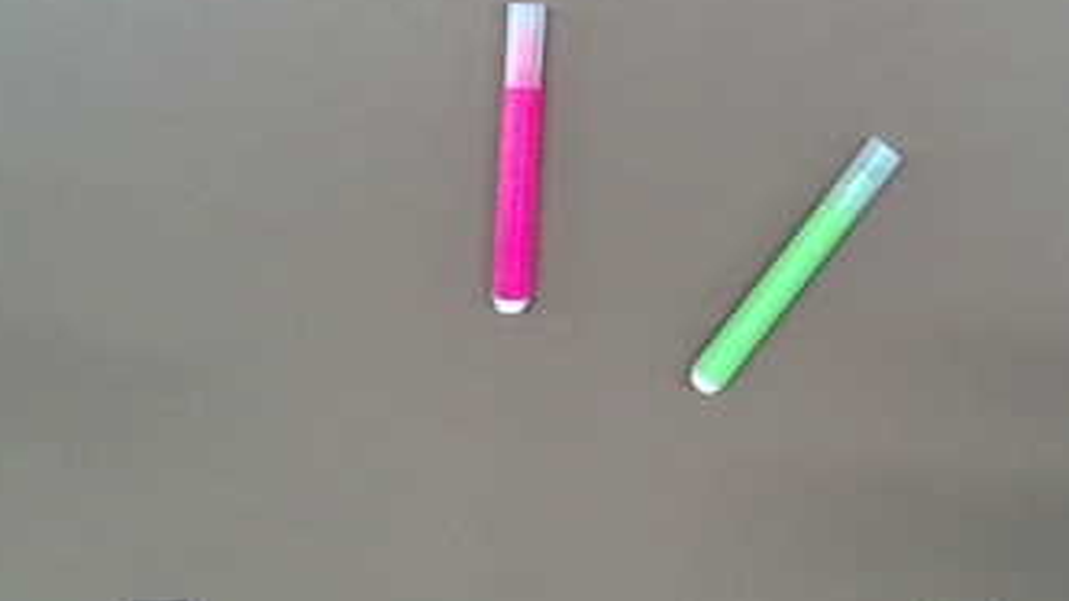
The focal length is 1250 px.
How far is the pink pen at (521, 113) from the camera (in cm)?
53.3
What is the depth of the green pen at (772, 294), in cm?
54.0
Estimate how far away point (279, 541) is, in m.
0.572
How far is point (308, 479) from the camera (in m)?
0.567
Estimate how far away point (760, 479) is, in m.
0.559
